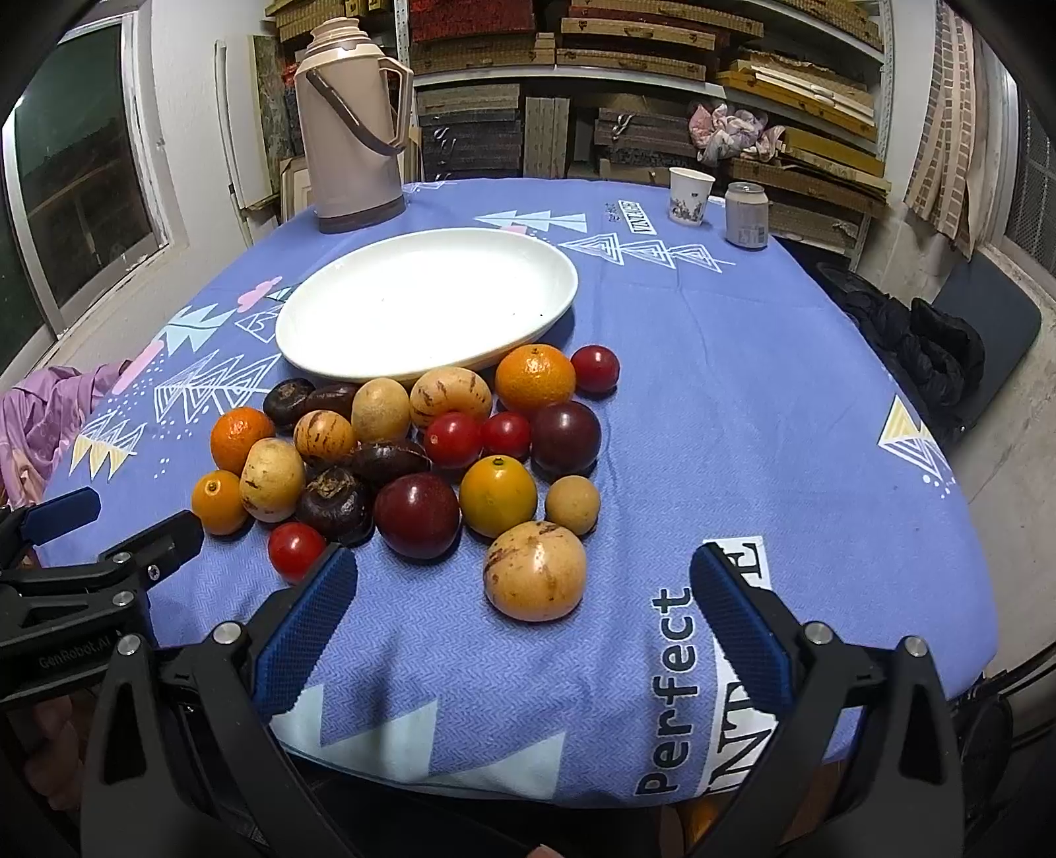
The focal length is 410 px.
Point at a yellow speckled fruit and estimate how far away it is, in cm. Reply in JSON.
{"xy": [535, 569], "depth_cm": 14.8}
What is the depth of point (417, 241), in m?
0.397
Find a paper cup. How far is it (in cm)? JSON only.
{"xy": [690, 197], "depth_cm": 49.3}
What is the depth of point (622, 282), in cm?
37.9
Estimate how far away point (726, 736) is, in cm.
11.8
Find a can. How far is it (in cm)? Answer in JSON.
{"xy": [748, 215], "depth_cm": 43.2}
